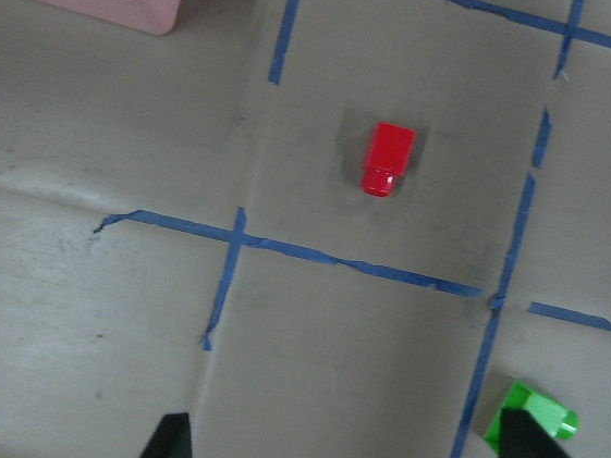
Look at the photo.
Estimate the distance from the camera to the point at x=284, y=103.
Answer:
In camera coordinates, the point at x=284, y=103 has a depth of 0.43 m.
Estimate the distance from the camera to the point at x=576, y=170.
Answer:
In camera coordinates, the point at x=576, y=170 has a depth of 0.45 m.
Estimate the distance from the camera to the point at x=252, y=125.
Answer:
In camera coordinates, the point at x=252, y=125 has a depth of 0.43 m.
